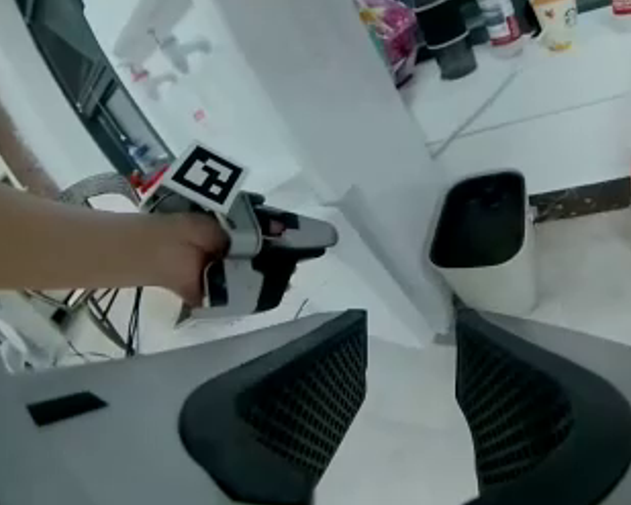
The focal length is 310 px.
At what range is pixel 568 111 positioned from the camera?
1.267 ft

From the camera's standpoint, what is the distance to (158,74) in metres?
0.430

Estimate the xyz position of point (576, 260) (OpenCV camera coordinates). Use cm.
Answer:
(51.1, 5.2, 49.1)

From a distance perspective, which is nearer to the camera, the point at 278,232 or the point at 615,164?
the point at 278,232

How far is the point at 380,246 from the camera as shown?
466mm

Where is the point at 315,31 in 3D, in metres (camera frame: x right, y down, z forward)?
(-0.019, -0.298, 0.366)

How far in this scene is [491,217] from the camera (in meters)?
0.568

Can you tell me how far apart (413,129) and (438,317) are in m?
0.379

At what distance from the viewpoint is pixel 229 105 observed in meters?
0.409

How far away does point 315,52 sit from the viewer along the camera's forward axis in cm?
36.8

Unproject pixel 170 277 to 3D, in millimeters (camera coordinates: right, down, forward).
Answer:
(-122, 24, 276)

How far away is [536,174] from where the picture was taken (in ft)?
1.702

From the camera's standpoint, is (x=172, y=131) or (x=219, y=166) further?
(x=172, y=131)

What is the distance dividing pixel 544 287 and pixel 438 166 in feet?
1.130

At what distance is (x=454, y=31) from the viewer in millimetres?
451

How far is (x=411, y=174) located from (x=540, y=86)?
29.9 cm

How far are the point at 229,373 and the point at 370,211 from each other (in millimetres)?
386

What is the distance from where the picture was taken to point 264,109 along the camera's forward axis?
0.339 metres

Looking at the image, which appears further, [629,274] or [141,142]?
[141,142]

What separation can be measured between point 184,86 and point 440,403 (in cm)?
67.1

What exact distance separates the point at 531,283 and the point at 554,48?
0.442 meters
